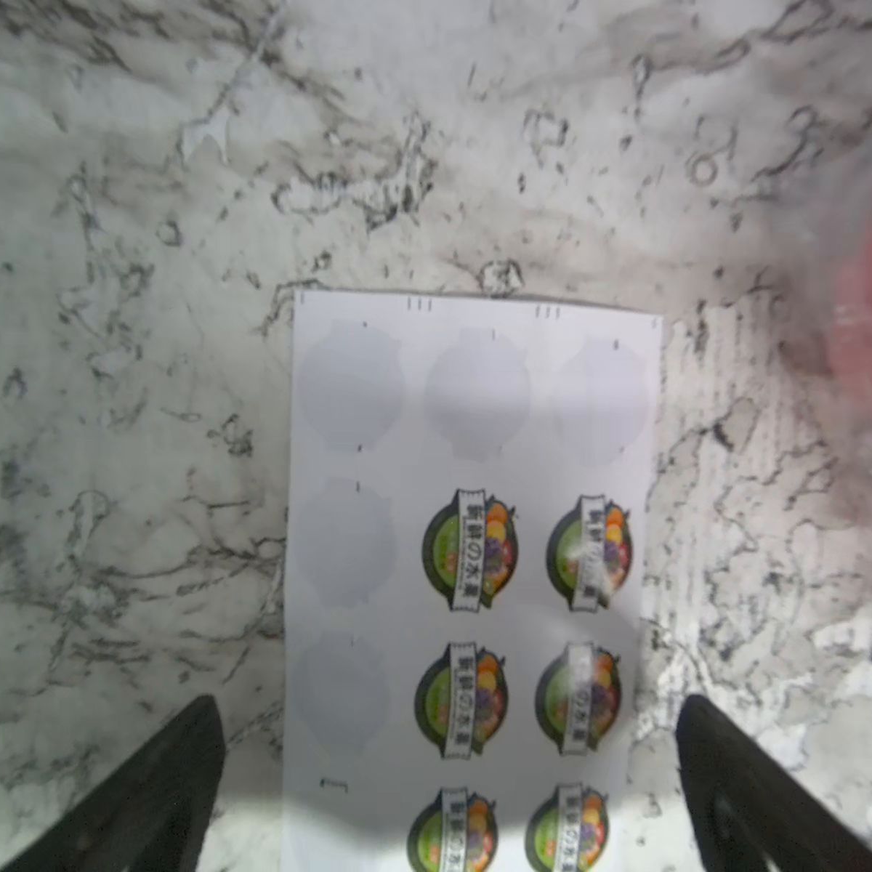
Where along the depth axis is the round fruit sticker @ <459, 697>, counting from the camera? Give it in mm. Just the number.
Answer: 101
Operator question: how far should I jog the arm left/right and up/down to center on the matt white paper sticker sheet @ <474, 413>? Give it in mm. Just the number. Positive means right and up.
Answer: 7, 49
Quick one: lateral offset from the jaws to the round fruit sticker @ <459, 697>? Give it in mm. Just the number. Positive means right.
Answer: 4
Along the gripper's forward direction, how far do the fingertips have left to the matt white paper sticker sheet? Give it in mm. Just the number.
Answer: 27
